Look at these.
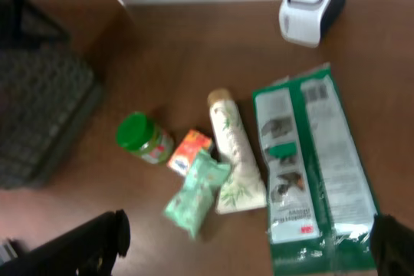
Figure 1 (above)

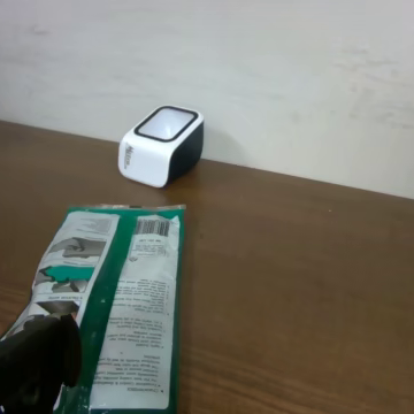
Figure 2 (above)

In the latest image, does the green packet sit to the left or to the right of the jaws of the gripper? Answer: left
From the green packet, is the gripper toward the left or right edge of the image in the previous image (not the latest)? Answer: left
